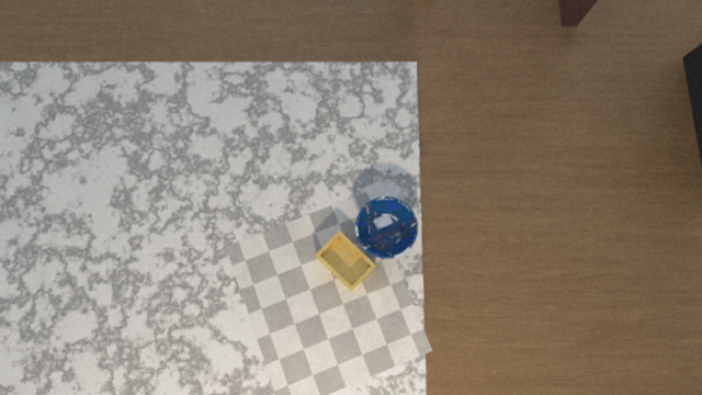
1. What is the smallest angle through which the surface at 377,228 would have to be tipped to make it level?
approx. 0°
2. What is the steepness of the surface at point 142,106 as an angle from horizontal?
approx. 0°
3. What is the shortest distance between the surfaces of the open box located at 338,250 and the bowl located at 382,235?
approx. 1.3cm
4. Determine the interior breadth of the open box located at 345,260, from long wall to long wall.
approx. 5.7cm
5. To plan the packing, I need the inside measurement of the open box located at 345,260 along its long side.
approx. 9.1cm
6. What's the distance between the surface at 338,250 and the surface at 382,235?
approx. 10.0cm
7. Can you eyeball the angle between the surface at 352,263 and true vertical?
approx. 90°
